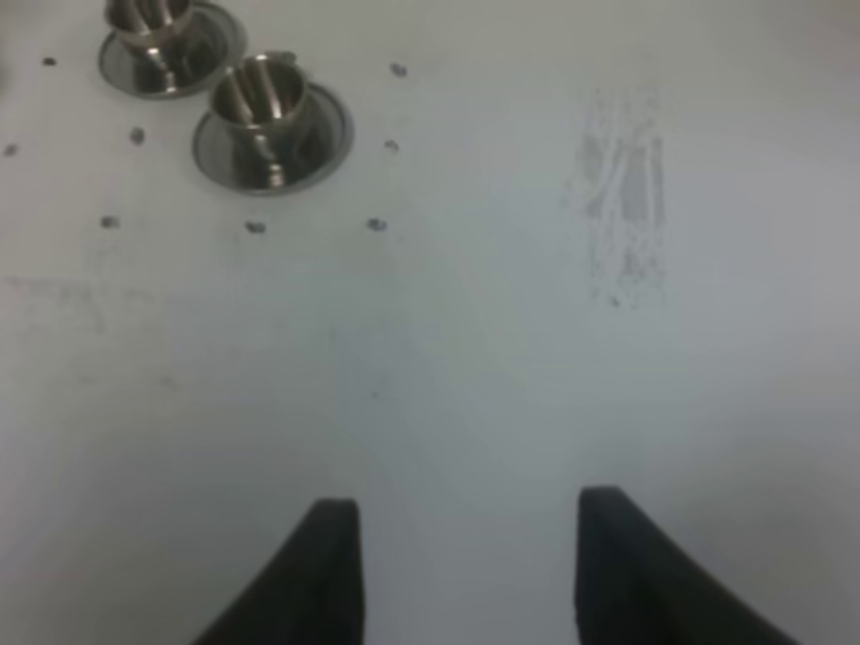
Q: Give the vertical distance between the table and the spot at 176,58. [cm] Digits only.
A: 1.5
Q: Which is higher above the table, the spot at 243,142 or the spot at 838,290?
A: spot at 243,142
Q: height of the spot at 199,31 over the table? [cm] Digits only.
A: 1.8
